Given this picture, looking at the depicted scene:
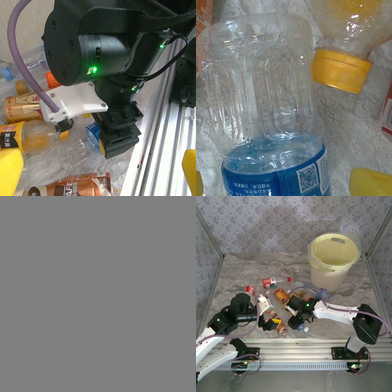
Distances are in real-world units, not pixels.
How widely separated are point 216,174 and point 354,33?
0.15 meters

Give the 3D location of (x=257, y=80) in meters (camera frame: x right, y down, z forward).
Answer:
(-0.017, -0.008, 0.089)

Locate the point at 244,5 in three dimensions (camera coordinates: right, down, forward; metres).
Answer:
(-0.036, -0.066, 0.138)

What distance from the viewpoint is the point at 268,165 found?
0.09m

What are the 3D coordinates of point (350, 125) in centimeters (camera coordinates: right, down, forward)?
(4.2, 2.0, 14.9)

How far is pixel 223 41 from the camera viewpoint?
87mm

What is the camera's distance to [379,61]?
14.4 centimetres

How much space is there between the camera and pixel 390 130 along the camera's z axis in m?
0.12

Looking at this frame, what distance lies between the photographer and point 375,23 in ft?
0.33

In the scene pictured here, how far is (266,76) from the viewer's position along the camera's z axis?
8.9cm

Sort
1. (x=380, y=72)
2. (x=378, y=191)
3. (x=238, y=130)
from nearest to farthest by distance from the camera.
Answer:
(x=378, y=191)
(x=238, y=130)
(x=380, y=72)

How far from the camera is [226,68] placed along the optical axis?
0.09 m

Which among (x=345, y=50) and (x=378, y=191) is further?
(x=345, y=50)

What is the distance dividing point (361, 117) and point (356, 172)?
2.62 inches

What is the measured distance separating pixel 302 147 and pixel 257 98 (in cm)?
3.4

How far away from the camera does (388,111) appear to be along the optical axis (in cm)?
12.7

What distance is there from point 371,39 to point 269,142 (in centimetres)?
7.2

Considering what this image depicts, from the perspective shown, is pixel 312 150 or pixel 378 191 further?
pixel 312 150

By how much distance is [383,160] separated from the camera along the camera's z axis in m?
0.15

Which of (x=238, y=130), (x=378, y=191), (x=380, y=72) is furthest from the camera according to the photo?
(x=380, y=72)
